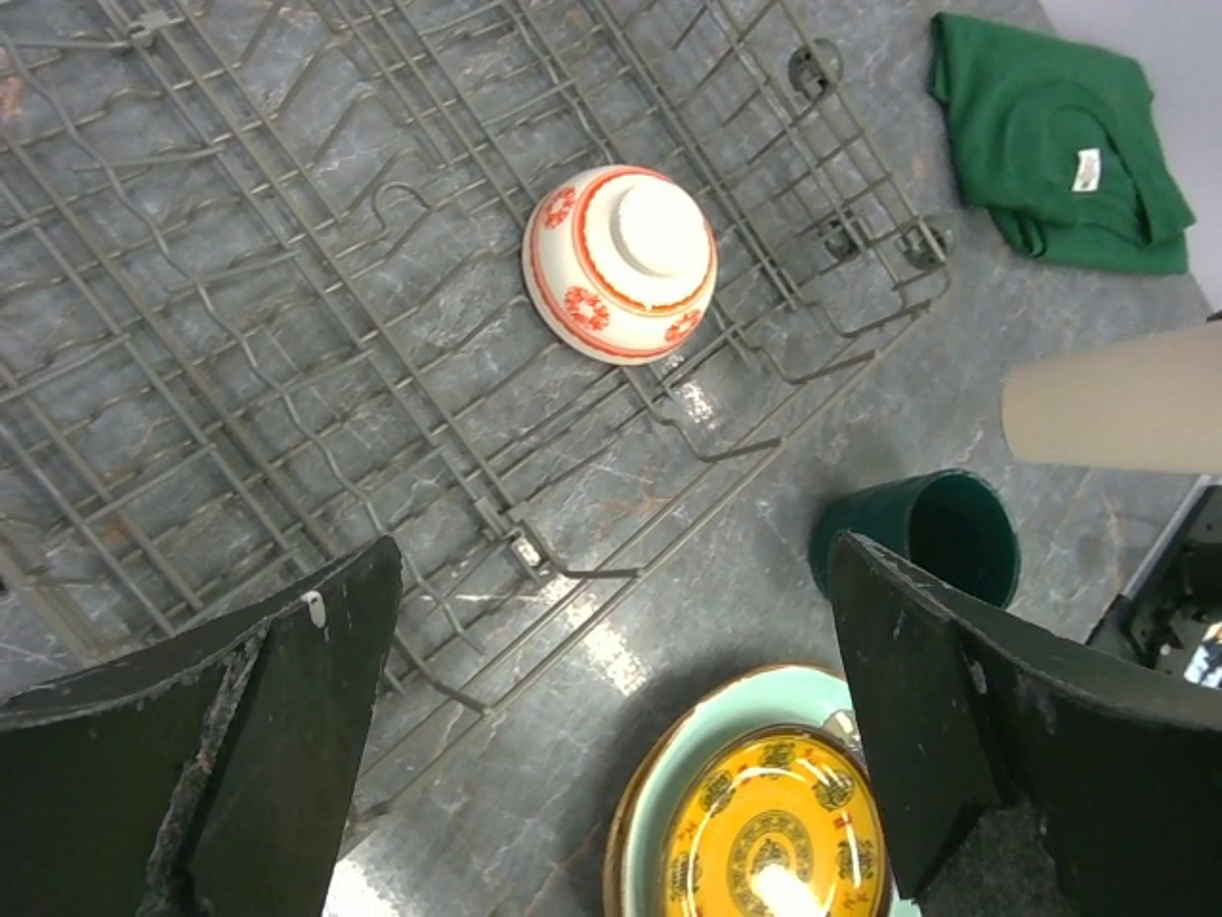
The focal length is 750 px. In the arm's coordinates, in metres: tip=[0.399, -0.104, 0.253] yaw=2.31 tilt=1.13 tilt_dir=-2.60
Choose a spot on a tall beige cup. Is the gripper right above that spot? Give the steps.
Tall beige cup: pixel (1135, 402)
Spot straight below the gripper: (435, 596)
Offset right in the picture ≈ 0.339 m
Offset up in the picture ≈ 0.098 m
Picture right, in the arm's axes = (cos(yaw), sin(yaw)) = (cos(2.31), sin(2.31)) = (-0.674, 0.739)
Picture up, in the arm's axes = (-sin(yaw), cos(yaw)) = (-0.739, -0.674)
Move = offset right × picture right + offset up × picture up = 0.339 × (-0.674, 0.739) + 0.098 × (-0.739, -0.674) = (-0.301, 0.184) m
Target = tip + move = (0.399, -0.104) + (-0.301, 0.184) = (0.098, 0.080) m
Length of the move = √((-0.301)² + 0.184²) = 0.353 m
Lined up (within 0.02 m)? 0.353 ≥ 0.02, so no
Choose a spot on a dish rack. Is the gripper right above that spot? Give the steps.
Dish rack: pixel (281, 354)
Spot straight below the gripper: (435, 596)
Offset right in the picture ≈ -0.079 m
Offset up in the picture ≈ 0.114 m
Picture right, in the arm's axes = (cos(yaw), sin(yaw)) = (cos(2.31), sin(2.31)) = (-0.674, 0.739)
Picture up, in the arm's axes = (-sin(yaw), cos(yaw)) = (-0.739, -0.674)
Move = offset right × picture right + offset up × picture up = -0.079 × (-0.674, 0.739) + 0.114 × (-0.739, -0.674) = (-0.031, -0.135) m
Target = tip + move = (0.399, -0.104) + (-0.031, -0.135) = (0.368, -0.239) m
Length of the move = √((-0.031)² + (-0.135)²) = 0.139 m
Lined up (within 0.02 m)? 0.139 ≥ 0.02, so no
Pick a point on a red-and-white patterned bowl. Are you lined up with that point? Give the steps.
Red-and-white patterned bowl: pixel (621, 249)
Spot straight below the gripper: (435, 596)
Offset right in the picture ≈ 0.075 m
Offset up in the picture ≈ 0.170 m
Picture right, in the arm's axes = (cos(yaw), sin(yaw)) = (cos(2.31), sin(2.31)) = (-0.674, 0.739)
Picture up, in the arm's axes = (-sin(yaw), cos(yaw)) = (-0.739, -0.674)
Move = offset right × picture right + offset up × picture up = 0.075 × (-0.674, 0.739) + 0.170 × (-0.739, -0.674) = (-0.176, -0.059) m
Target = tip + move = (0.399, -0.104) + (-0.176, -0.059) = (0.223, -0.163) m
Length of the move = √((-0.176)² + (-0.059)²) = 0.186 m
Lined up (within 0.02 m)? 0.186 ≥ 0.02, so no
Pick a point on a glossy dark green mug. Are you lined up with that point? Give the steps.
Glossy dark green mug: pixel (944, 520)
Spot straight below the gripper: (435, 596)
Offset right in the picture ≈ 0.300 m
Offset up in the picture ≈ 0.047 m
Picture right, in the arm's axes = (cos(yaw), sin(yaw)) = (cos(2.31), sin(2.31)) = (-0.674, 0.739)
Picture up, in the arm's axes = (-sin(yaw), cos(yaw)) = (-0.739, -0.674)
Move = offset right × picture right + offset up × picture up = 0.300 × (-0.674, 0.739) + 0.047 × (-0.739, -0.674) = (-0.237, 0.190) m
Target = tip + move = (0.399, -0.104) + (-0.237, 0.190) = (0.162, 0.086) m
Length of the move = √((-0.237)² + 0.190²) = 0.304 m
Lined up (within 0.02 m)? 0.304 ≥ 0.02, so no
